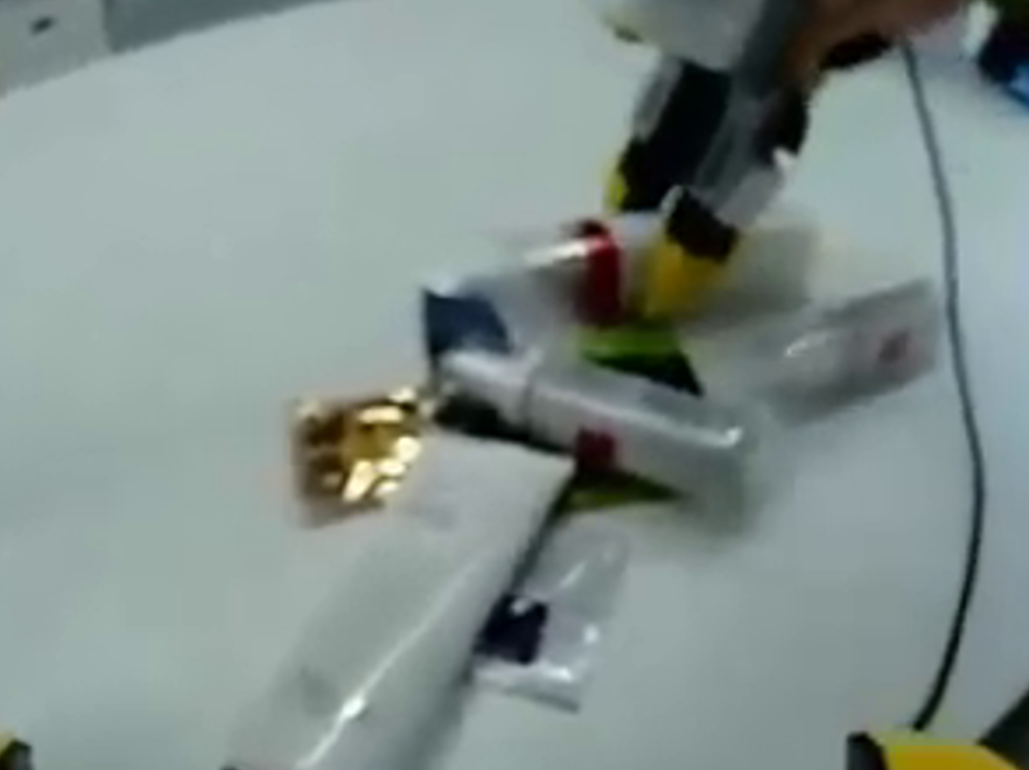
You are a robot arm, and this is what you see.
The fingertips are 94 mm off the table.
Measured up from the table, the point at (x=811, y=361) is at 23 mm.
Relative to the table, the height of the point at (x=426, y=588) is 22 mm.
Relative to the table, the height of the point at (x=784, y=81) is 132 mm.
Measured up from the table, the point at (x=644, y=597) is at 0 mm.
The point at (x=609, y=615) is 0 mm above the table.
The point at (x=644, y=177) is 57 mm above the table.
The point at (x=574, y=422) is 26 mm above the table.
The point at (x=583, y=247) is 39 mm above the table.
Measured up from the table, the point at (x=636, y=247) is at 39 mm.
